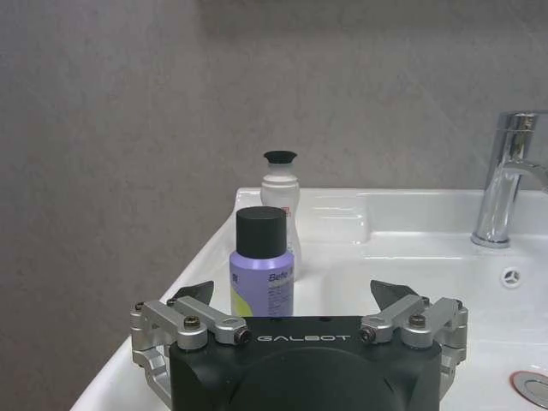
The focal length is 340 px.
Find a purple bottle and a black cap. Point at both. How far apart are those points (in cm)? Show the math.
Purple bottle: pixel (261, 263), depth ~ 21.2 cm
Black cap: pixel (261, 229), depth ~ 21.0 cm
Offset in the image plane ~ 2.2 cm
Depth offset = 21.2 - 21.0 = 0.2 cm
Straight-line distance = sqrt(offset in the image plane**2 + depth offset**2) = sqrt(2.2**2 + 0.2**2) = 2.2 cm
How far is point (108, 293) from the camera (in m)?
0.676
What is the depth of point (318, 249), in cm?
47.7
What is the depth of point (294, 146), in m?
0.560
